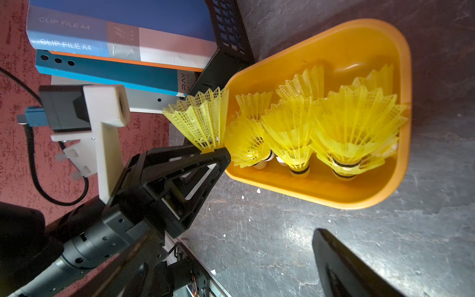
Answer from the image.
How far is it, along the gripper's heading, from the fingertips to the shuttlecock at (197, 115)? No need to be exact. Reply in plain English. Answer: Along where the gripper points, the separation between its tips and the shuttlecock at (197, 115) is 0.09m.
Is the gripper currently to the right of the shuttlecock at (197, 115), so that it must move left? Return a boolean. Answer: true
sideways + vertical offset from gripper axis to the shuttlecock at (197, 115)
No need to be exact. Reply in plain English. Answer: Aligning the claw with the shuttlecock at (197, 115) in the end effector's frame takes 0.04m to the left and 0.04m up.
